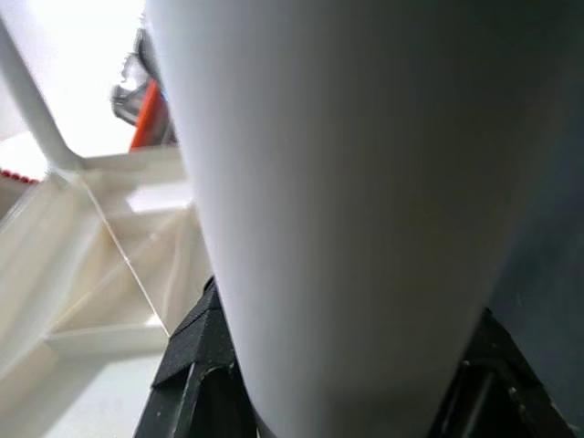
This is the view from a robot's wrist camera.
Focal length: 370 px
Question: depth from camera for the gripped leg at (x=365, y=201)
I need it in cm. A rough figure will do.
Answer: 5cm.

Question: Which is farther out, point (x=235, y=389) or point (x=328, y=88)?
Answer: Point (x=235, y=389).

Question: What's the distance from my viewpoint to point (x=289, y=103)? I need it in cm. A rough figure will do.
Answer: 4cm.

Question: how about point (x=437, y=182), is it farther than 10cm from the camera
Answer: No.

